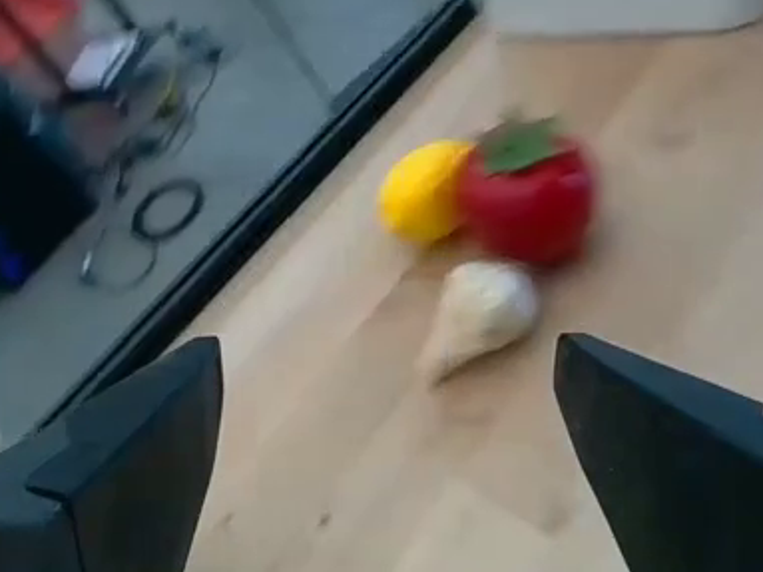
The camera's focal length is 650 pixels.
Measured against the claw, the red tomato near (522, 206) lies right.
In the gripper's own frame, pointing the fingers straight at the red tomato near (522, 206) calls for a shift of 78 mm right and 22 mm down.
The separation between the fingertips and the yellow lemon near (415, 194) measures 242 mm.
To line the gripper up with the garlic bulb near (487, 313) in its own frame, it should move 60 mm right and 63 mm down.
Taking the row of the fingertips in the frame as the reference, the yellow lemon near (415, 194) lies above it.
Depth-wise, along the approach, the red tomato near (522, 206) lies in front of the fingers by 187 mm.
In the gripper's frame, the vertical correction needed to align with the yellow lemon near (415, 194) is 29 mm down.
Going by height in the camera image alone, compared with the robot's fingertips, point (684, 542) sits lower.
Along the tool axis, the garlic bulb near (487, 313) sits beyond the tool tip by 161 mm.
